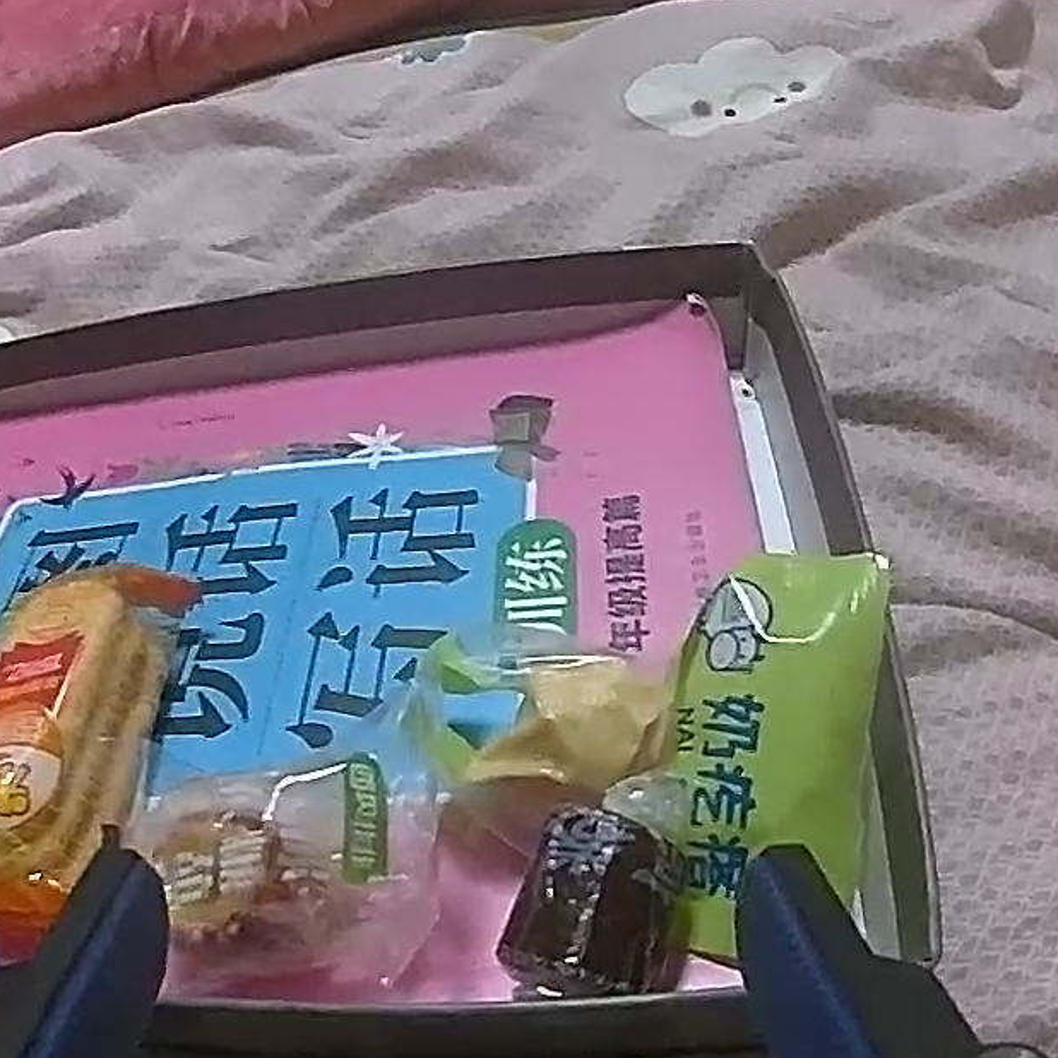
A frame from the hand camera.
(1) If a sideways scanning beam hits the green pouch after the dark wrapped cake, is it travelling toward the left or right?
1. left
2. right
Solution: 2.
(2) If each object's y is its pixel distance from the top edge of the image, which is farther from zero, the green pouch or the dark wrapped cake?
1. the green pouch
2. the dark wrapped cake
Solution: 2.
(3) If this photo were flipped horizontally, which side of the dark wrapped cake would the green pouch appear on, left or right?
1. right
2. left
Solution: 2.
